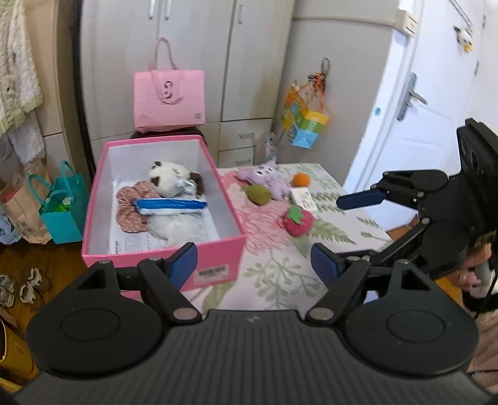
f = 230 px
Would pushing the strawberry plush at (298, 219) to the left, as seen from the camera, move it toward the blue-and-white tissue pack? Format: JSON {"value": "yes"}
Which way, rightward or leftward in the camera's view, must the purple plush at (267, 179) be slid to knock into the blue-and-white tissue pack? Format: JSON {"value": "leftward"}
If a point cloud filter discards everything beyond a cutoff distance, which of the blue-and-white tissue pack or the orange ball at (300, 179) could survive while the other is cut? Format: JSON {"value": "the blue-and-white tissue pack"}
